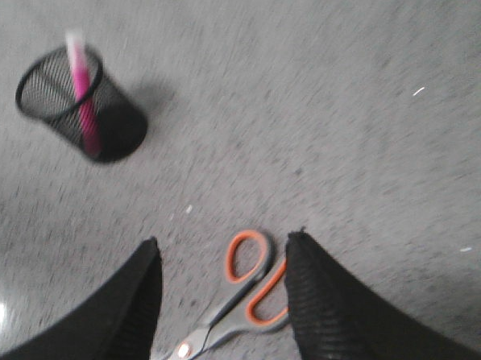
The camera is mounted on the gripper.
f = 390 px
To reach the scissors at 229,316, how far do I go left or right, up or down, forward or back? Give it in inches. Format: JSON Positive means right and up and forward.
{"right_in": 0.1, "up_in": -5.7, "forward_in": 5.4}
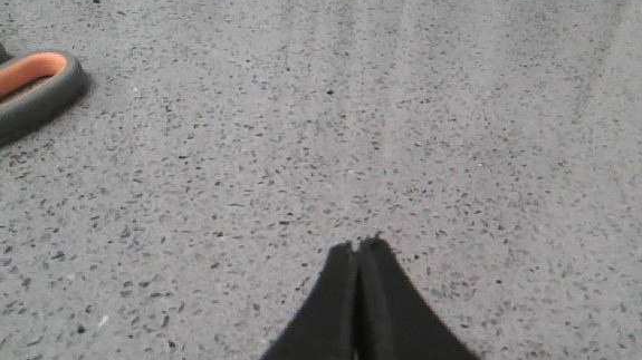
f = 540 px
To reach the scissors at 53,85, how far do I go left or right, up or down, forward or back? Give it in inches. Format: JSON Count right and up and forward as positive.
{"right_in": -4.7, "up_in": 0.6, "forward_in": 4.3}
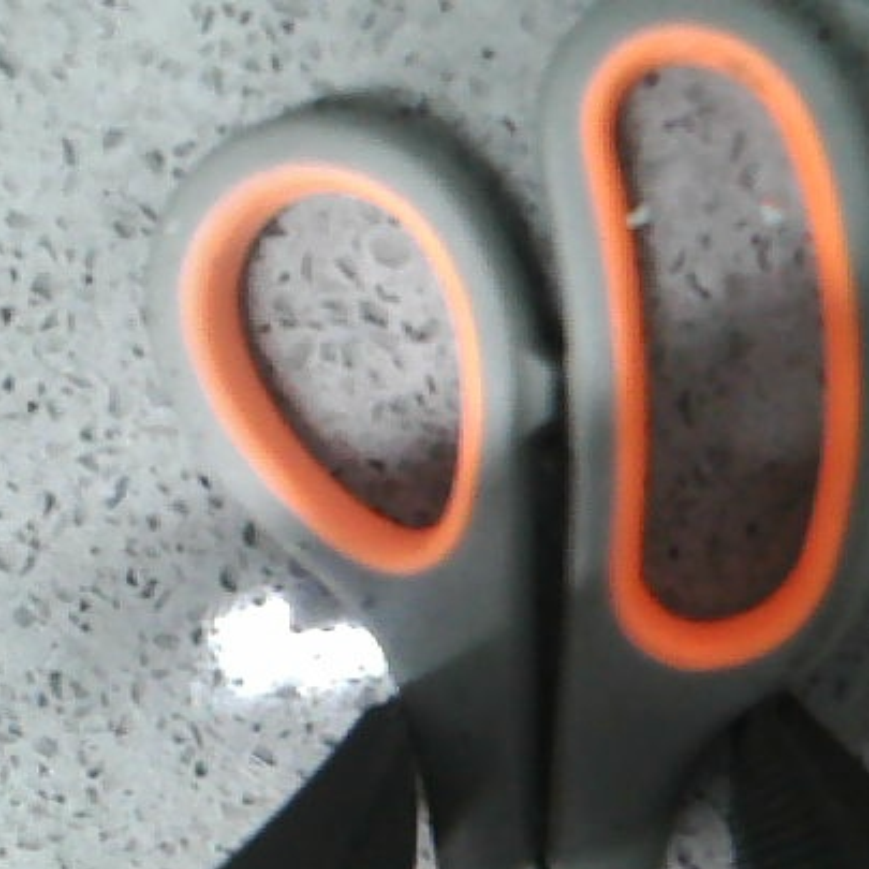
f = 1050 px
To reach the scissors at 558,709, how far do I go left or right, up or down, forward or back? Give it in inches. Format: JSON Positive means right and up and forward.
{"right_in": -0.1, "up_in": 0.3, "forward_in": 0.1}
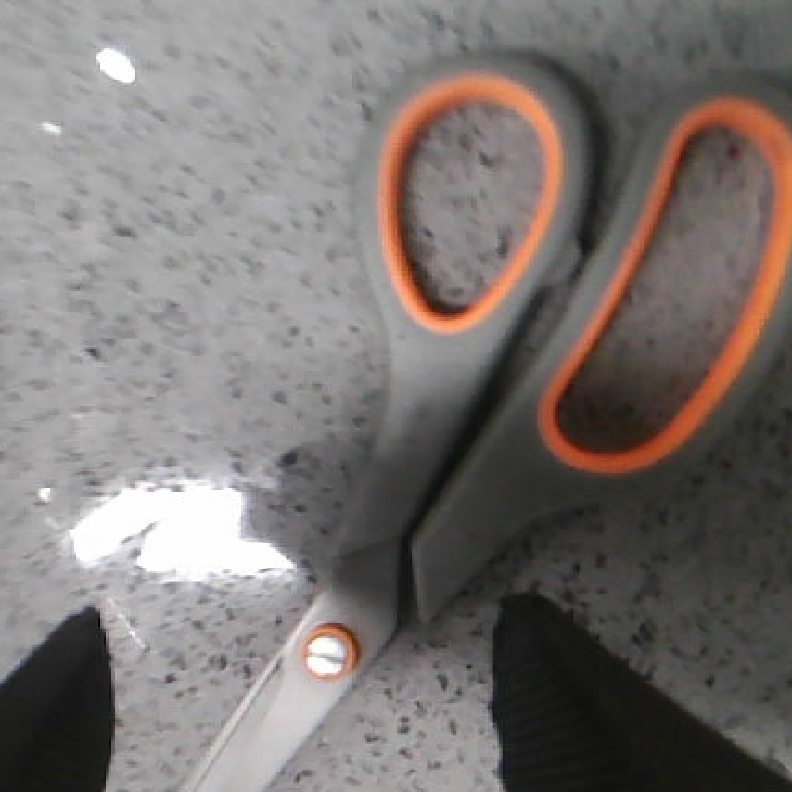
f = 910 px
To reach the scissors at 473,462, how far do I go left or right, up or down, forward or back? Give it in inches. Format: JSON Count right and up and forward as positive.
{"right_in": 1.1, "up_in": 0.3, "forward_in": 1.9}
